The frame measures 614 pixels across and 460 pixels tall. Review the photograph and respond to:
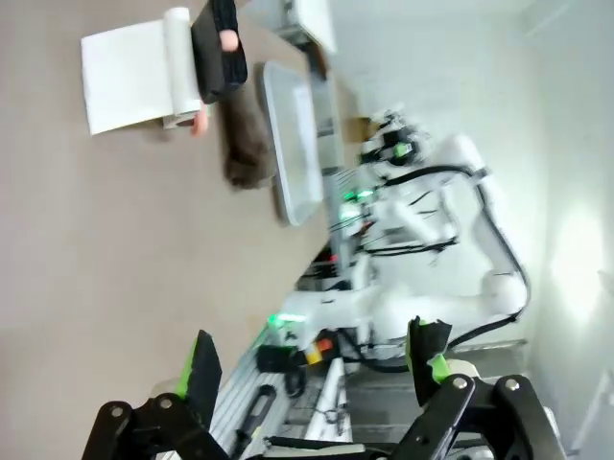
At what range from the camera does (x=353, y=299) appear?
1013 mm

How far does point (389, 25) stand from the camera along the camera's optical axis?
333.9 centimetres

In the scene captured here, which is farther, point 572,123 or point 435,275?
point 435,275

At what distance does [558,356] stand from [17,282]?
4.14 m

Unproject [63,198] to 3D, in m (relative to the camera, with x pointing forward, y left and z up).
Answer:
(0.244, 0.215, 0.042)

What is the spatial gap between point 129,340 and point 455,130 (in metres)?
3.97

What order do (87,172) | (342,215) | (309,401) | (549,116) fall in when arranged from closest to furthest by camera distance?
1. (87,172)
2. (309,401)
3. (342,215)
4. (549,116)

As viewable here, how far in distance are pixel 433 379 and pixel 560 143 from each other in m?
3.74

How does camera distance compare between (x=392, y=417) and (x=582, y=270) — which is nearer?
(x=582, y=270)

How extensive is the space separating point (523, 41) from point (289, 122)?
3.81 metres

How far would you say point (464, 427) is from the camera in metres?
0.09

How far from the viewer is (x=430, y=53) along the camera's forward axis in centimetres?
333.2

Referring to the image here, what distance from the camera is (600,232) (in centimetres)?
215.9

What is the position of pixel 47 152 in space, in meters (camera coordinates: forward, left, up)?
(0.225, 0.224, 0.080)

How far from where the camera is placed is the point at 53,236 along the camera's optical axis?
23.3cm

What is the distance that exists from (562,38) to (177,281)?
3554 millimetres

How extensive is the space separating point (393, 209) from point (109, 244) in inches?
79.31

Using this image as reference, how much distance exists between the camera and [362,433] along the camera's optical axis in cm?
324.6

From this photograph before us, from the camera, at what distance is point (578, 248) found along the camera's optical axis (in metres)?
2.57

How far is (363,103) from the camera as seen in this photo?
3742mm

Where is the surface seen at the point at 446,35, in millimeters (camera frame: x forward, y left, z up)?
(3205, -1500, 2385)

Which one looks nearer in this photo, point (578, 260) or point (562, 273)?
point (578, 260)

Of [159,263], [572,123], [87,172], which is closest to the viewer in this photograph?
[87,172]
